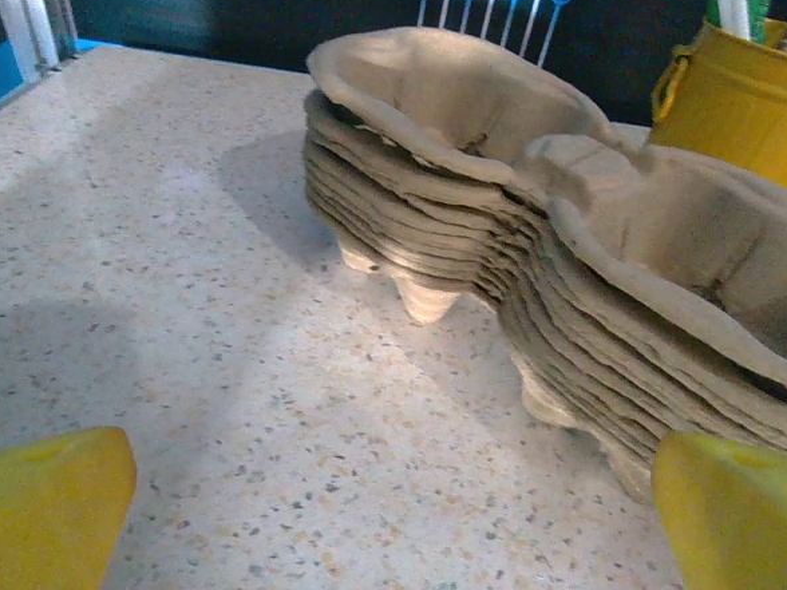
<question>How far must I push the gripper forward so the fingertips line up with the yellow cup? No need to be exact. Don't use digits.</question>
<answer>Twenty centimetres.</answer>
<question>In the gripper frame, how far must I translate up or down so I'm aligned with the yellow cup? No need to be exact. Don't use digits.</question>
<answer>Three centimetres up.</answer>
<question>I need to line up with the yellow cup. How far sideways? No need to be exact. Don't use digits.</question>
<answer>Seventeen centimetres right.</answer>
